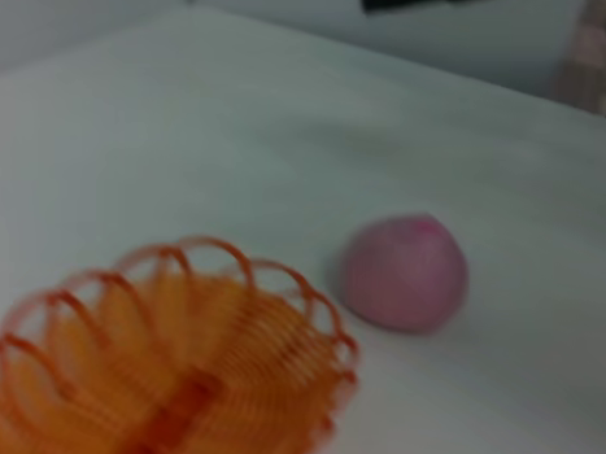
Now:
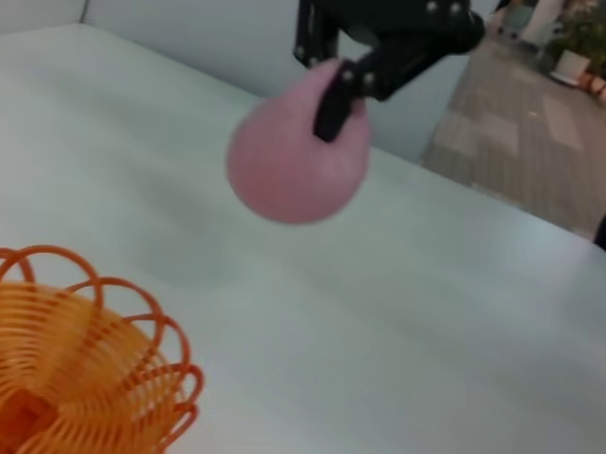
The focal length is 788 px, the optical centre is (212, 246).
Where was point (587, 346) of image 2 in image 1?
out of view
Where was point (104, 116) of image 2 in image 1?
[227, 96]
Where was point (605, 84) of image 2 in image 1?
out of view
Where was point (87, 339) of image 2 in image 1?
[243, 318]
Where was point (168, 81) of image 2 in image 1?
[283, 50]
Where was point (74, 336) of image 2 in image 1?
[231, 315]
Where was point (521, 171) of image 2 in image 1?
out of view
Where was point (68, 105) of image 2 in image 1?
[192, 91]
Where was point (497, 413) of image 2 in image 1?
out of view
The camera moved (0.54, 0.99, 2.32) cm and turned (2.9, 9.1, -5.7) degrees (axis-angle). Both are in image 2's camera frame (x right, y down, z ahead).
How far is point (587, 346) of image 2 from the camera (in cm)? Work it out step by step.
Match in image 1: out of view, so can't triangulate
Depth ~ 54.5 cm
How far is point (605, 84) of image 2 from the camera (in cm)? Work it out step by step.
Match in image 1: out of view, so can't triangulate
Depth ~ 575.7 cm
